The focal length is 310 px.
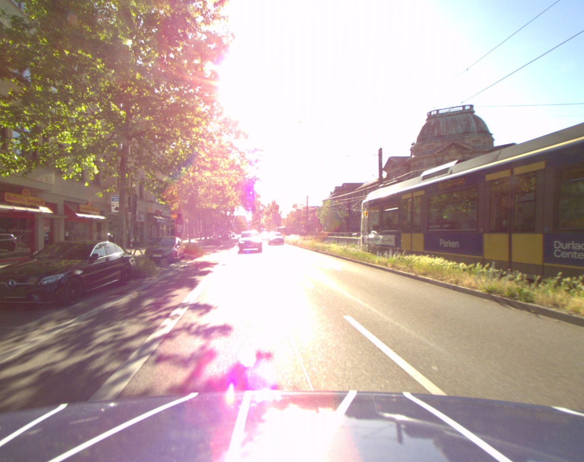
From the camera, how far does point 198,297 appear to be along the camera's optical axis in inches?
313

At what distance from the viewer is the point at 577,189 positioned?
6422mm

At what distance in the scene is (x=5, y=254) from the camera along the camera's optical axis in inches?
591

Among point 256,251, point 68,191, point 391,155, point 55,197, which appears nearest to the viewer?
point 55,197

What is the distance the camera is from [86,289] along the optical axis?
704 cm

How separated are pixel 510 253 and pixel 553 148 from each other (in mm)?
2302

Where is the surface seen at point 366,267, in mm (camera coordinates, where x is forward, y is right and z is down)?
(12712, 2783, 1466)

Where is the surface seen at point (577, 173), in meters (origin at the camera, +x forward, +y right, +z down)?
(6.46, 5.09, -1.03)

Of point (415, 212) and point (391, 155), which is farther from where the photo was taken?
point (391, 155)

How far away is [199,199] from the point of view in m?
26.3

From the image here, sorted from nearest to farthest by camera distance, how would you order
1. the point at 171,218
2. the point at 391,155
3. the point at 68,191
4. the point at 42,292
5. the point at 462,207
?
the point at 42,292, the point at 462,207, the point at 68,191, the point at 171,218, the point at 391,155

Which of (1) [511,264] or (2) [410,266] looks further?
(2) [410,266]

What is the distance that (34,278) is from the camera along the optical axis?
586 cm

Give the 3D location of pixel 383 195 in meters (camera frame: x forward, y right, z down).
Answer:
(14.50, 3.90, -1.56)

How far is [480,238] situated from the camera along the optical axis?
8673 mm

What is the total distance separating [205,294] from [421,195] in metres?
7.98

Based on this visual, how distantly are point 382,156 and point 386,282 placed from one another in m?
16.3

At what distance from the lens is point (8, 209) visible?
39.2 feet

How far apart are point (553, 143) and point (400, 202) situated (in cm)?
633

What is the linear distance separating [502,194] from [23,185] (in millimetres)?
18542

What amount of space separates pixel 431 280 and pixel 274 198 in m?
61.9

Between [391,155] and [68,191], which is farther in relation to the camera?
[391,155]

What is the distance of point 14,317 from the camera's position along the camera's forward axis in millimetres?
5665
